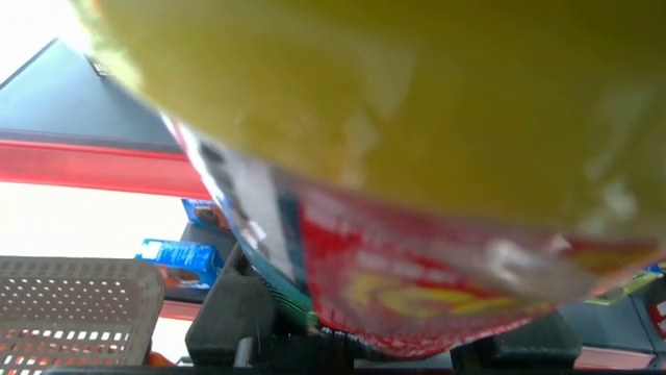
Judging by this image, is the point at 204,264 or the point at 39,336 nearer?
the point at 39,336

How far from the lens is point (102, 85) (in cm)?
32.1

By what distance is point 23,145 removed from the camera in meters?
0.277

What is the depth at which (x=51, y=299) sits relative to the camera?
278mm

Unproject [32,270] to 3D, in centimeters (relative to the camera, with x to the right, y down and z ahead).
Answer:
(-23.4, 6.1, 26.2)

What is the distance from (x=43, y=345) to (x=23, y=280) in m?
0.069

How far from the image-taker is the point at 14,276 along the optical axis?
0.263m

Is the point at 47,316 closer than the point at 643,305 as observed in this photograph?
Yes

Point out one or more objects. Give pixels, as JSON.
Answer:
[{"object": "mesh cart basket", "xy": [72, 311]}]

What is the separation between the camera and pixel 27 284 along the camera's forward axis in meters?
0.268

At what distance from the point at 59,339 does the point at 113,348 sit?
0.154 ft

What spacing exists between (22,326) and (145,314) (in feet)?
0.496

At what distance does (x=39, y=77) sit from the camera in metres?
0.325

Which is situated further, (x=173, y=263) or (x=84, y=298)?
(x=173, y=263)

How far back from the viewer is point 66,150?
0.903 feet

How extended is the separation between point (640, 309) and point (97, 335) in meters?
0.787

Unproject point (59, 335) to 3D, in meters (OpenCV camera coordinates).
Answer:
(-0.241, 0.127, 0.296)

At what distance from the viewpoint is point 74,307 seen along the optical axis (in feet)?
0.925
